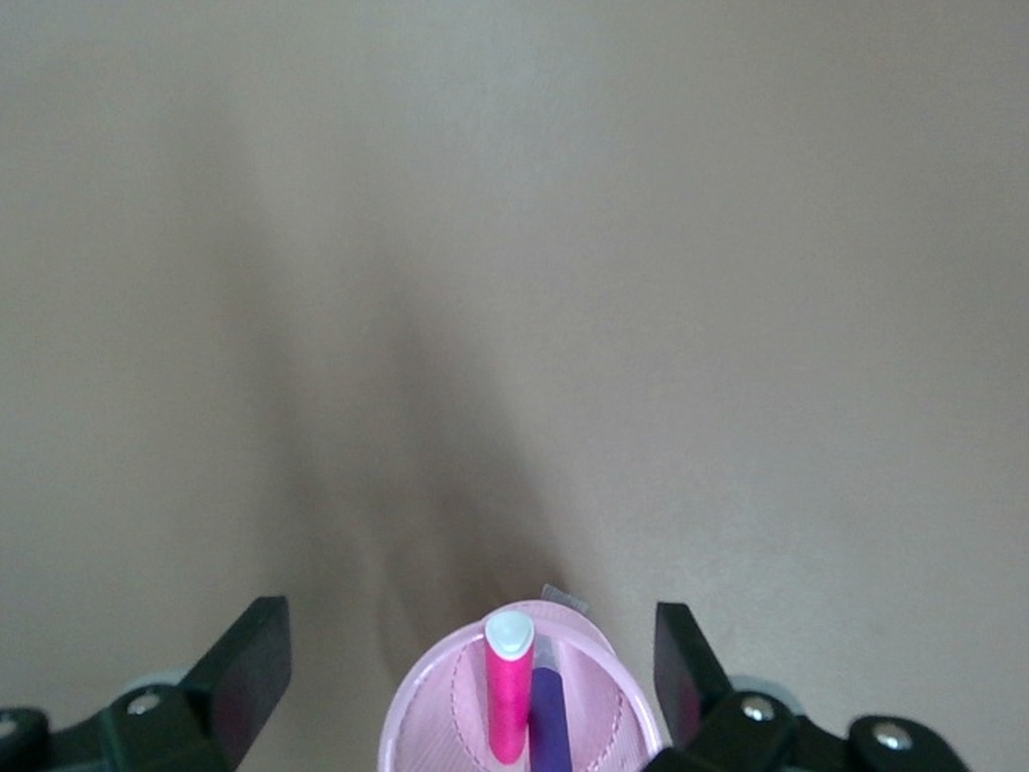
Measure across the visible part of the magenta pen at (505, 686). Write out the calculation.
True size ≈ 1.4 cm
Edge pixels: (487, 686), (531, 686)
Apparent size = 531 - 487 = 44 px
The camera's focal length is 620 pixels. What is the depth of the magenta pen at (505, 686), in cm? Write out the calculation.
Depth = focal length · true size / apparent size = 620 · 1.4 / 44 = 19.7 cm
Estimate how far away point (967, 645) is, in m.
0.274
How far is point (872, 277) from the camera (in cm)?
31.3
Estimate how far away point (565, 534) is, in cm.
29.7
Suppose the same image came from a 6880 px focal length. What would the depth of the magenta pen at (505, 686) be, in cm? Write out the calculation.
Depth = focal length · true size / apparent size = 6880 · 1.4 / 44 = 218.9 cm
